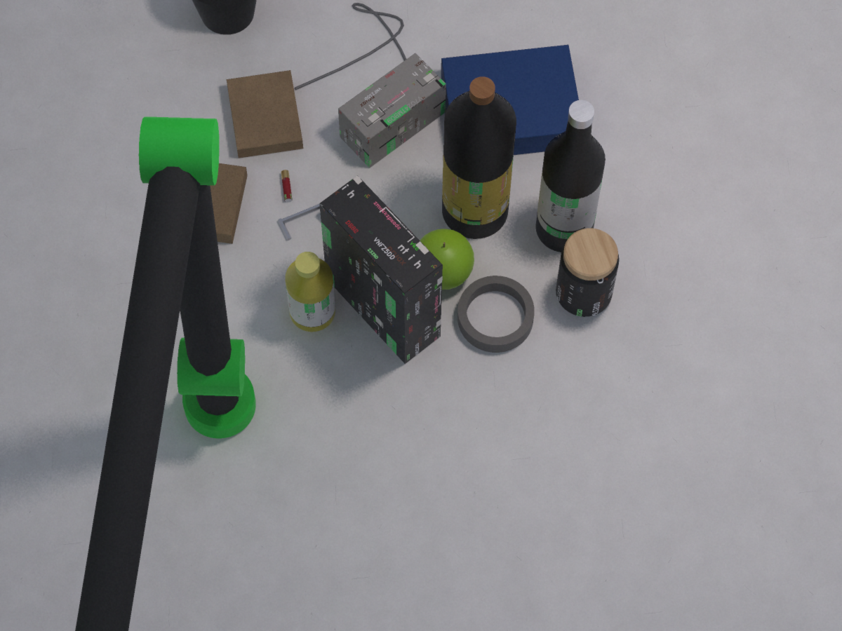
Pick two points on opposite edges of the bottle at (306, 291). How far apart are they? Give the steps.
Physical size: about 5.8 cm
Edge pixels: (287, 293), (333, 289)
Apparent size = sqrt((333 - 287)^2 + (293 - 289)^2) = 46 px
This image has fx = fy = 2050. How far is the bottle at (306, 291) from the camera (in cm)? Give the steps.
Distance = focal length * physical size / apparent size = 2050 * 5.8 / 46 = 258.5 cm
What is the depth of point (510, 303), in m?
2.647
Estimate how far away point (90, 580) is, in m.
2.037
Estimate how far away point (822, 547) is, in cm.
251.1
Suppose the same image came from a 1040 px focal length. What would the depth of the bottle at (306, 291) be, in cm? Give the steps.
Distance = focal length * physical size / apparent size = 1040 * 5.8 / 46 = 131.1 cm
